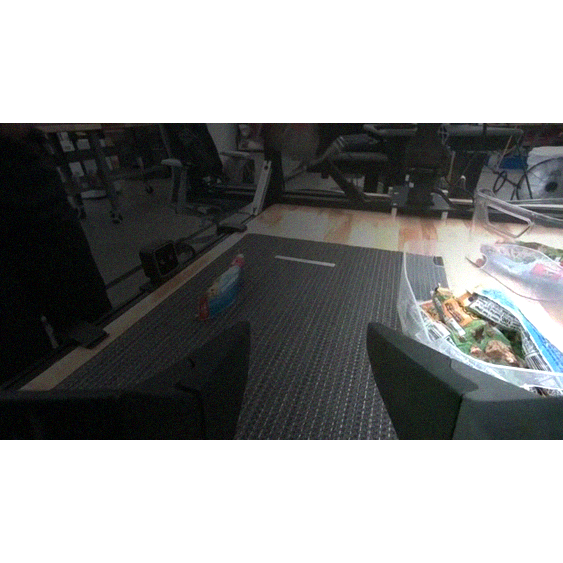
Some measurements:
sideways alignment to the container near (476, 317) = Right: 169 mm
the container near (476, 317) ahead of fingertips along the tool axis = 142 mm
